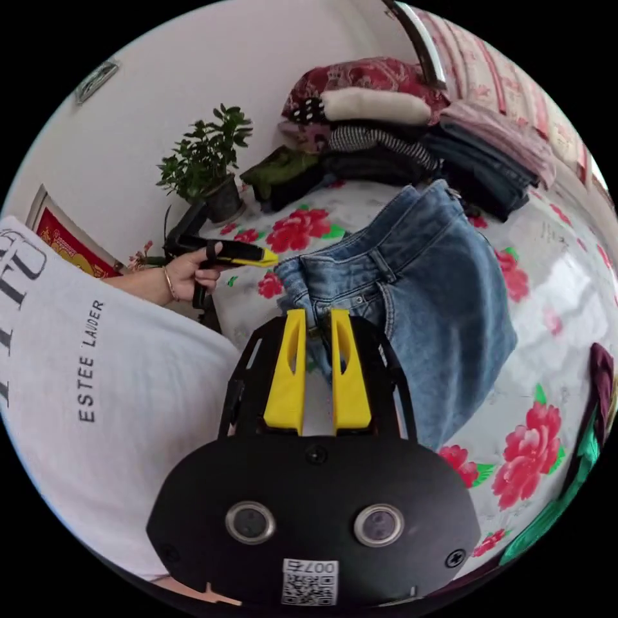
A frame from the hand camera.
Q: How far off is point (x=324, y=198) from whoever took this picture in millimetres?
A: 717 mm
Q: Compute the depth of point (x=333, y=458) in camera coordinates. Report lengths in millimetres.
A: 43 mm
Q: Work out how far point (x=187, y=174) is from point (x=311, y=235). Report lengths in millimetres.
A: 650 mm
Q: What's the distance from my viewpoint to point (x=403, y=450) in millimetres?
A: 43 mm
